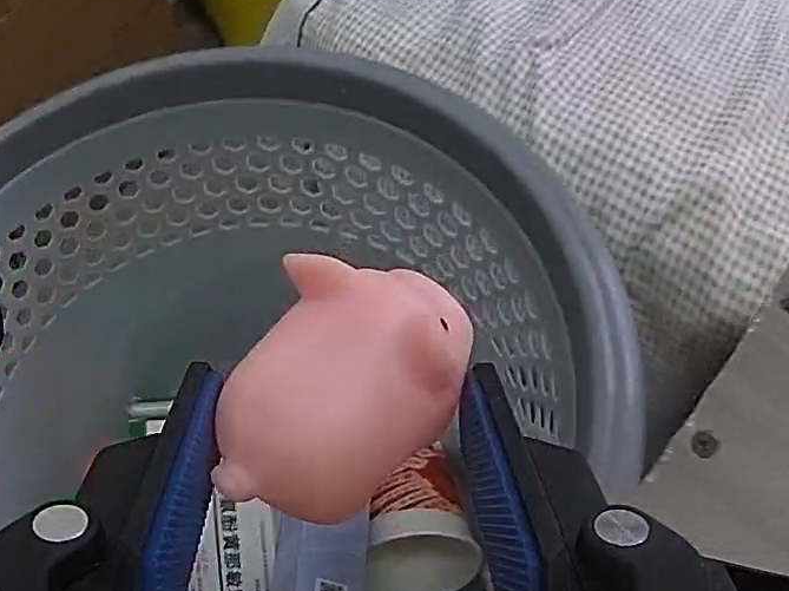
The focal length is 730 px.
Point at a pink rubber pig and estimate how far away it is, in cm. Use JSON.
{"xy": [359, 373], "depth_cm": 10.7}
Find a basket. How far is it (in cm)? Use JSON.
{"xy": [130, 218], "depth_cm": 31.1}
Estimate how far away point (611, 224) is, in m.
0.354
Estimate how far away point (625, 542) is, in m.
0.072
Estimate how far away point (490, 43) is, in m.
0.423
